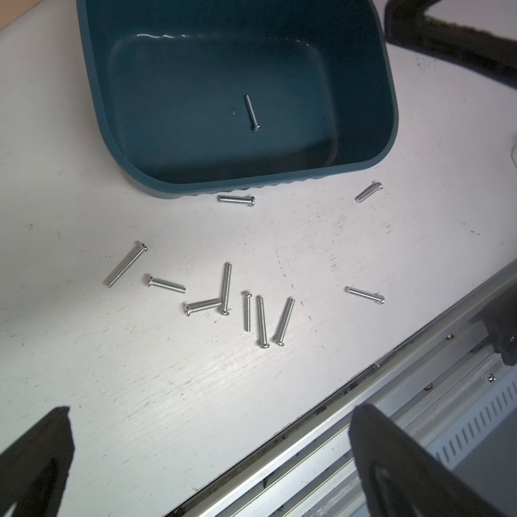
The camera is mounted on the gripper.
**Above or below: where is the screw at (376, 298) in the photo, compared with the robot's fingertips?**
above

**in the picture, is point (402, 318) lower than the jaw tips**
no

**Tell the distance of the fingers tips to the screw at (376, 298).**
roughly 268mm

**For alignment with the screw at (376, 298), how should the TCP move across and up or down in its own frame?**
right 169mm, then down 87mm

